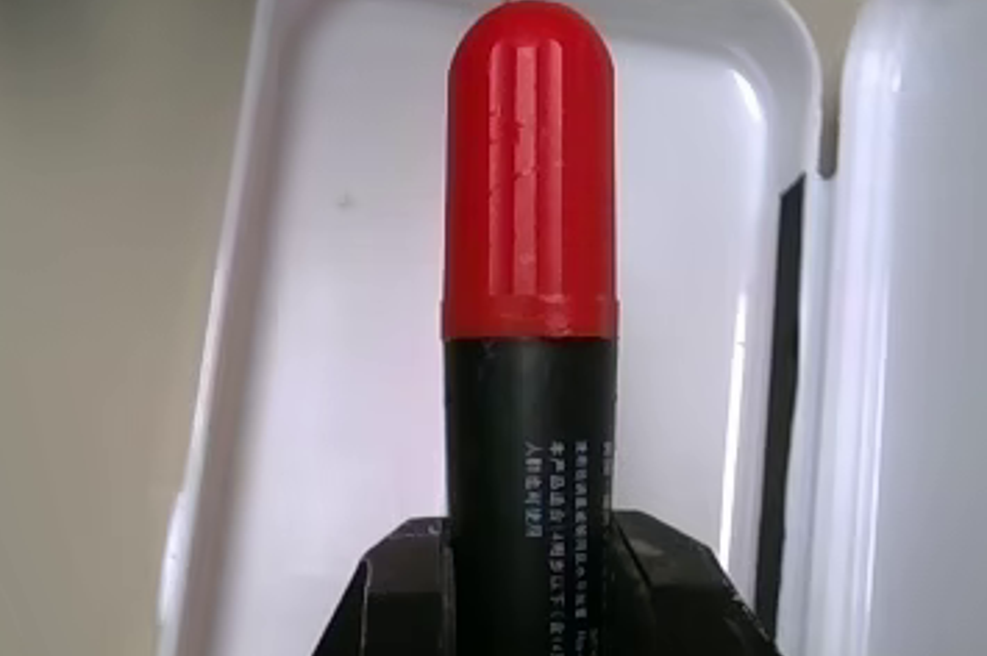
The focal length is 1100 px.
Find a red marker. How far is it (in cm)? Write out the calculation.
Location: (532, 187)
Edges: (451, 510), (610, 510)
Span in the image = 610 - 451 = 159 px
Actual span ≈ 1.5 cm
Distance from the camera = focal length · actual span / span in the image = 1100 · 1.5 / 159 = 10.4 cm
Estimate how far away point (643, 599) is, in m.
0.10
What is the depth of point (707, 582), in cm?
10.0
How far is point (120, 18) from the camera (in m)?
0.17
